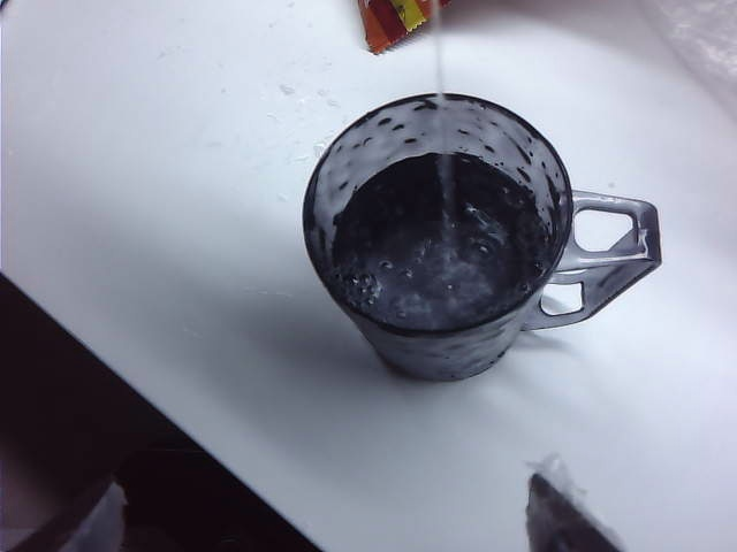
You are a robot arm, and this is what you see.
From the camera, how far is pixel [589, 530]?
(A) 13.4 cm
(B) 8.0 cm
B

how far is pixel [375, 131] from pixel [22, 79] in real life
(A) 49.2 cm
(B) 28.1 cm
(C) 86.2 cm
B

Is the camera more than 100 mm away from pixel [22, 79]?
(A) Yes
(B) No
A

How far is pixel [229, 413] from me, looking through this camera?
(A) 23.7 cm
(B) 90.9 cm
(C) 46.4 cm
A

